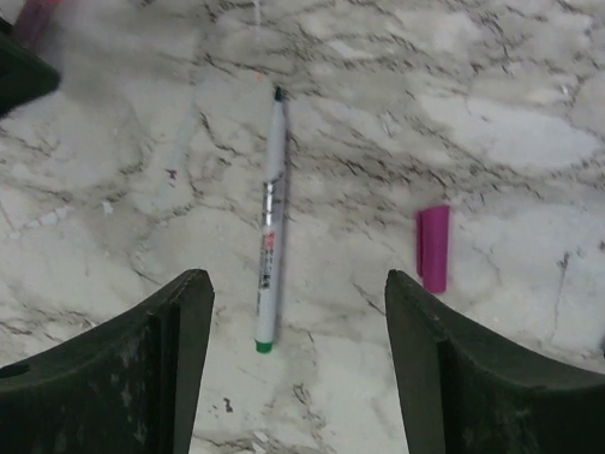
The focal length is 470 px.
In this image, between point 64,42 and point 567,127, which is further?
point 64,42

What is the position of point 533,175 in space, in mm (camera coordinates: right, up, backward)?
(100, 22, -200)

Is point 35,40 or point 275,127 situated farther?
point 35,40

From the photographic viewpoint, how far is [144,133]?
9.66 inches

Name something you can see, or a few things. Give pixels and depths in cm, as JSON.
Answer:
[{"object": "thin white pen", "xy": [271, 234], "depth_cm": 23.1}, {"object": "magenta pen cap", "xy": [431, 248], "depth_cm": 21.2}]

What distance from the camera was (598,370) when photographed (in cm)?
21.4

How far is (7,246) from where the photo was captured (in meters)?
0.291

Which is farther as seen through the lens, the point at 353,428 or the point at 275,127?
the point at 353,428

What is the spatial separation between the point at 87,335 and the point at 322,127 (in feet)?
0.497

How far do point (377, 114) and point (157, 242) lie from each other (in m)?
0.137

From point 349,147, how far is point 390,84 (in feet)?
0.109

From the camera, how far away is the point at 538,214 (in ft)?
0.668

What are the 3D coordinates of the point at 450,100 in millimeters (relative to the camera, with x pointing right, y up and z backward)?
(64, 55, -201)

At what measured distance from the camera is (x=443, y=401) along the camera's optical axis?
0.257 feet

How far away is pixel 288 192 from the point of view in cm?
23.3

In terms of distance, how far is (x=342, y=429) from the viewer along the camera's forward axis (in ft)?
0.852

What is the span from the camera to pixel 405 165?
0.214m

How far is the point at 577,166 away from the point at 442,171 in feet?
0.183
